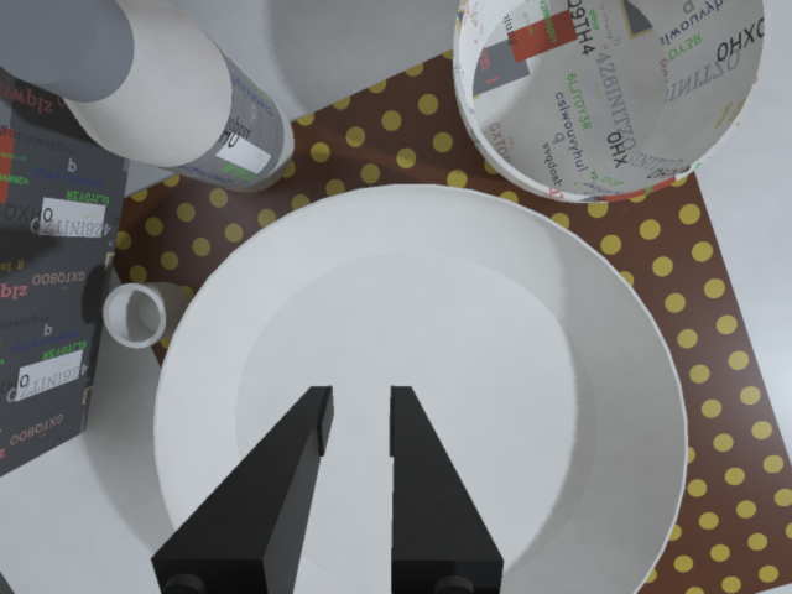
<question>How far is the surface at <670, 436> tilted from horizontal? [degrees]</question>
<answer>57</answer>
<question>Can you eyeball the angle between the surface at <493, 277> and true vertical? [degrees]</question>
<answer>89</answer>
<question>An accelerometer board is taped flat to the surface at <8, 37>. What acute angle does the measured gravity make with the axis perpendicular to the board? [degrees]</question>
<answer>0</answer>
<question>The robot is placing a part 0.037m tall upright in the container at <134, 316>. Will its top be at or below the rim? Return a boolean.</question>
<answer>false</answer>
